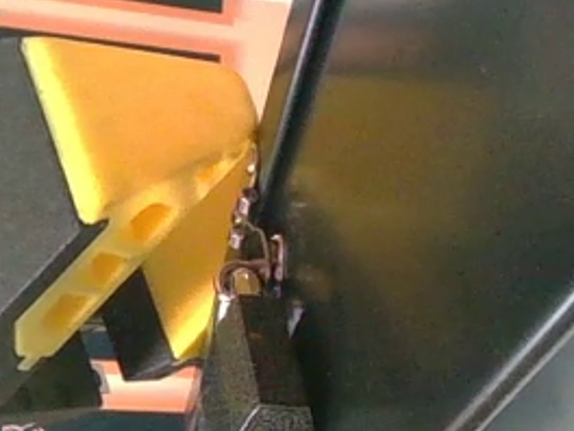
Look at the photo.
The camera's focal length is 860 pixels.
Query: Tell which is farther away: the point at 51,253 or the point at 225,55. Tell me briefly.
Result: That would be the point at 225,55.
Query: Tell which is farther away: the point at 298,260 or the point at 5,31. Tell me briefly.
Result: That would be the point at 5,31.
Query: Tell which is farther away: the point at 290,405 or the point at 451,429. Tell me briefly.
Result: That would be the point at 290,405.
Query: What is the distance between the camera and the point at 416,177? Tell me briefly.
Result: Somewhere near 11.6 centimetres.
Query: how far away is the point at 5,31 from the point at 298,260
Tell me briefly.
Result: The distance is about 73.6 centimetres.
